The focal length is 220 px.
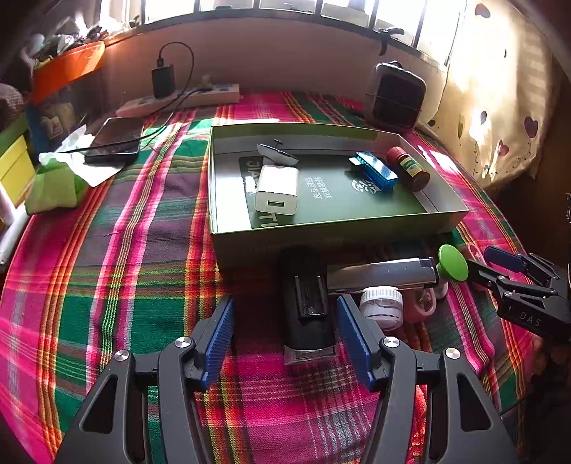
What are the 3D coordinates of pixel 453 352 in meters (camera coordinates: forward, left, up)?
(0.059, -0.066, -0.043)

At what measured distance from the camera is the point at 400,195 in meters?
0.217

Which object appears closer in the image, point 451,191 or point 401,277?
point 401,277

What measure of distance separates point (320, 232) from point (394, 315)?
6.6 centimetres

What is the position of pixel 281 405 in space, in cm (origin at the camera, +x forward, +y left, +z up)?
(9.4, 0.2, -8.7)

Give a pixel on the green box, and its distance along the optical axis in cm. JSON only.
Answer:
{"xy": [321, 239], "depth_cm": 13.8}

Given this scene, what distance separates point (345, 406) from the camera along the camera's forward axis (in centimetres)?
9.5

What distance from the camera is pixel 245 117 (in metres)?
0.300

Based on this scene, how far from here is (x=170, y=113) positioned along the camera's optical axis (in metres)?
0.310

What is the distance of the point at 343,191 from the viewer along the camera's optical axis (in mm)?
205

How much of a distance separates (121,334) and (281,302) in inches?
4.16

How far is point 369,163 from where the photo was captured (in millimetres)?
219

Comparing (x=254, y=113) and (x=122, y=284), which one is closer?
(x=122, y=284)

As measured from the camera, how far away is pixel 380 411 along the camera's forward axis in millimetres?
45

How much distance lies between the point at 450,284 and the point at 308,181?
0.549ft

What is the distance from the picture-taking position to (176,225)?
0.515ft

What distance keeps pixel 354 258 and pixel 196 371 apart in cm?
12.9

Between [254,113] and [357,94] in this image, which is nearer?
[254,113]

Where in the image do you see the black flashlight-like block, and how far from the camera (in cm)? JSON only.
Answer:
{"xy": [309, 303], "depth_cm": 11.1}
